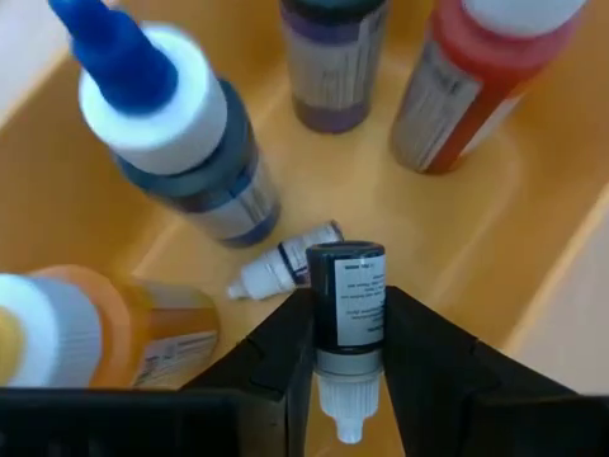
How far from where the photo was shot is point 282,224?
171 mm

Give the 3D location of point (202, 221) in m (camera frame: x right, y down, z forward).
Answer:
(-0.031, -0.002, 0.123)

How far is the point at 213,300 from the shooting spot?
16.5cm

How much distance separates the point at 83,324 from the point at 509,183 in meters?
0.16

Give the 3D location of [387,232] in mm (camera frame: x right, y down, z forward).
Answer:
(34, 2, 169)

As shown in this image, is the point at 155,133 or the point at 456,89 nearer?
the point at 155,133

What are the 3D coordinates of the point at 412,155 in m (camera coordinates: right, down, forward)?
(0.043, -0.029, 0.163)

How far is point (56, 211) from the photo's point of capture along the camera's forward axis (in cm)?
12.6

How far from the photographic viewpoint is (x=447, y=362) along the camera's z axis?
0.07 m

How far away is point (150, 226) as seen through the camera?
0.554ft

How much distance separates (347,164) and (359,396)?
10.3 centimetres

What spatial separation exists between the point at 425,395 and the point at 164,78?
74 mm

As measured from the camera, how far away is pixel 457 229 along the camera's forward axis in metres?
0.17

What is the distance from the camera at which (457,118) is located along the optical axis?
0.419 ft

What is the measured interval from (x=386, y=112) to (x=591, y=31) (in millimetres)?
75

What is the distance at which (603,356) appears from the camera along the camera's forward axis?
15.8 centimetres

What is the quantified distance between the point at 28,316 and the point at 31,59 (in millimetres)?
178

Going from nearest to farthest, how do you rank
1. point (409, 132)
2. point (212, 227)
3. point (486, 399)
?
1. point (486, 399)
2. point (212, 227)
3. point (409, 132)

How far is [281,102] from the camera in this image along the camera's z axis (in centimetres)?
18.2

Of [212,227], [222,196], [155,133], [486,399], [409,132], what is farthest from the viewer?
[409,132]

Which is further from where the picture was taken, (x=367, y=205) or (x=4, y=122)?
(x=367, y=205)

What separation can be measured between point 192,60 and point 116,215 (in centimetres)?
8.8

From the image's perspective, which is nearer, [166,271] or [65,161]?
[65,161]
